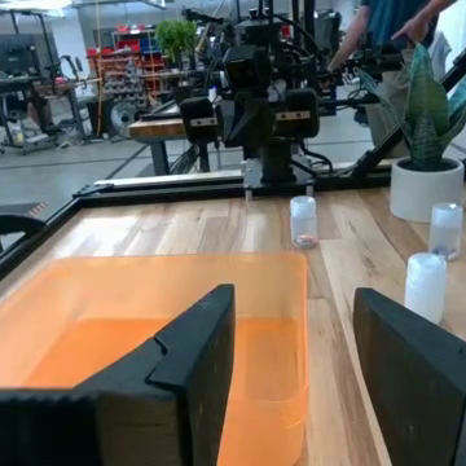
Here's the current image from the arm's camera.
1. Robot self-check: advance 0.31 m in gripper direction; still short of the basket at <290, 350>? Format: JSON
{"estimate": false}
